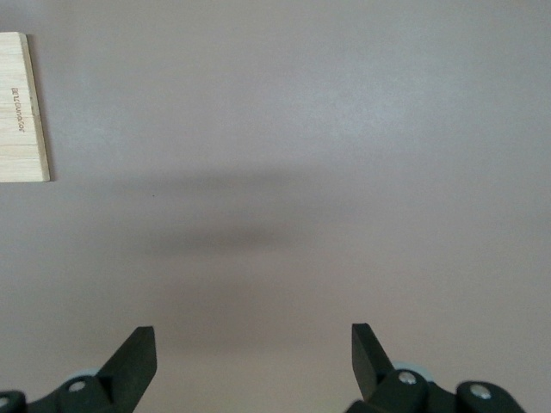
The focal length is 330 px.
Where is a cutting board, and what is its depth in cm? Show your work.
Location: (21, 107)
Opposite edges: (25, 34), (25, 181)
Size in pixels = 181 - 34 = 147 px
Actual size: about 23.9 cm
Depth = focal length * actual size / size in pixels = 330 * 23.9 / 147 = 53.7 cm
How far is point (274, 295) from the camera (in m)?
0.600
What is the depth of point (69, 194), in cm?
59.3
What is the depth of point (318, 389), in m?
0.633
